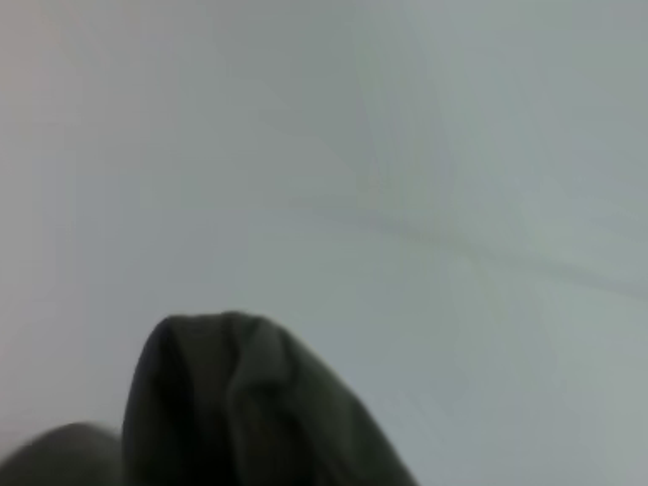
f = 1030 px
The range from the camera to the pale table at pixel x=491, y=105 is 27.0 inches.
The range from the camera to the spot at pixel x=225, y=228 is 17.1 inches.
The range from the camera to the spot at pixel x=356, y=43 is 24.5 inches.
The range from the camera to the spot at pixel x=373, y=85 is 23.7 inches.
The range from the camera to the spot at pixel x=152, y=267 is 15.5 inches.
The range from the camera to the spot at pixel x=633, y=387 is 22.0 inches.
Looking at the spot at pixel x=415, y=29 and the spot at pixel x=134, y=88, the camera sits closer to the spot at pixel x=134, y=88.
